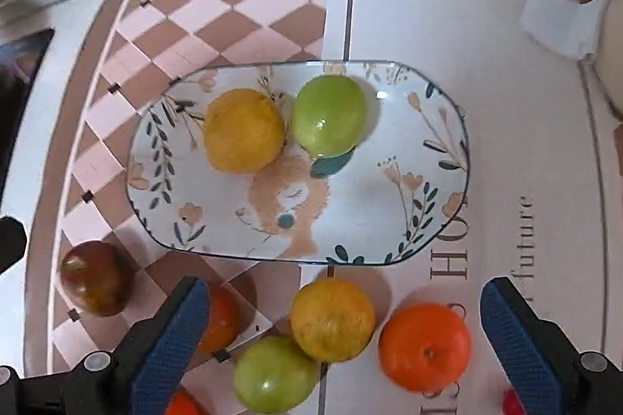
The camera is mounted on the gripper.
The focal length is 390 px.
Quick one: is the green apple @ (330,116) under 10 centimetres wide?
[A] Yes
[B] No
A

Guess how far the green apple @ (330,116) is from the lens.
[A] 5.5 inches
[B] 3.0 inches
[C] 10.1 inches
C

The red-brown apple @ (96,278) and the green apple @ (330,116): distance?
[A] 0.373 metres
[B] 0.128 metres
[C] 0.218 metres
C

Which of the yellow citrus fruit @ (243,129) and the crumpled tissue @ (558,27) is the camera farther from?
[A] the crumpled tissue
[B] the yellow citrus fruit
A

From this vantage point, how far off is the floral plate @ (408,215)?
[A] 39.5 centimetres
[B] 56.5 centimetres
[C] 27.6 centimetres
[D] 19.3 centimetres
C

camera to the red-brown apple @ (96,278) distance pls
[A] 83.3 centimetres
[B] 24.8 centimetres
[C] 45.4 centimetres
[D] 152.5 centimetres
B

